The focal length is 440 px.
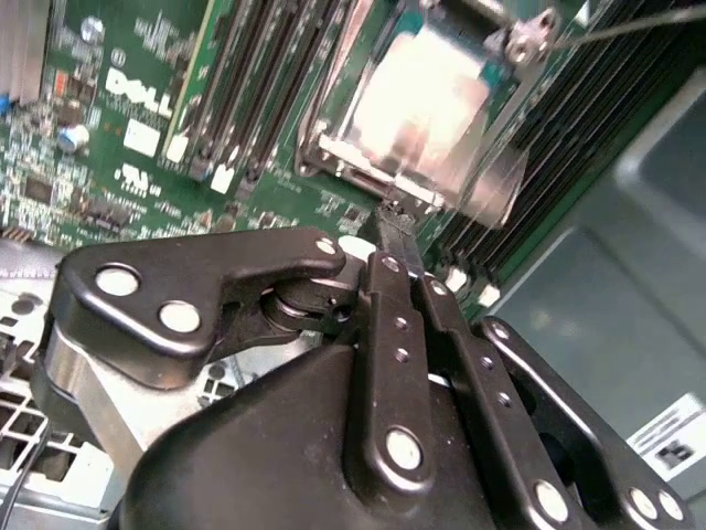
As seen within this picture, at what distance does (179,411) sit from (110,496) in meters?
0.168

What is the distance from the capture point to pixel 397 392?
0.073 metres

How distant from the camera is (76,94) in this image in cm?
17.2

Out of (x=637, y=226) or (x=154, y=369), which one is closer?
(x=154, y=369)

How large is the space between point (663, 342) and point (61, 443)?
0.844 feet

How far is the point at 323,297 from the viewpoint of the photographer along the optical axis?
111 millimetres

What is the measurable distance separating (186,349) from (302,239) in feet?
0.169

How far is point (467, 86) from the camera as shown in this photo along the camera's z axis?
16.6cm

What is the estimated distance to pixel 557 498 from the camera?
0.220 ft

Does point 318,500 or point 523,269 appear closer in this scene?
point 318,500

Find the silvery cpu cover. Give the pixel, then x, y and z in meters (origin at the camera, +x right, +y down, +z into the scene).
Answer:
(491, 188), at (0.063, -0.033, 0.196)

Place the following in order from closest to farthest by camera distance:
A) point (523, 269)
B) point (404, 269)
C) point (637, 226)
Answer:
point (404, 269), point (637, 226), point (523, 269)

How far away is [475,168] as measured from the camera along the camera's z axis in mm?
190

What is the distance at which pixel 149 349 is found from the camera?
6.4 cm

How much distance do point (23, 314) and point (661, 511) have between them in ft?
0.970

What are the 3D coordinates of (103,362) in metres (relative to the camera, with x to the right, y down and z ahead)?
(-0.039, 0.016, 0.068)

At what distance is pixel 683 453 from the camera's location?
125mm

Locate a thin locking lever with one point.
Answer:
(629,24)

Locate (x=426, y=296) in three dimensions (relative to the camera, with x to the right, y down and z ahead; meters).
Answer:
(0.020, 0.009, 0.120)
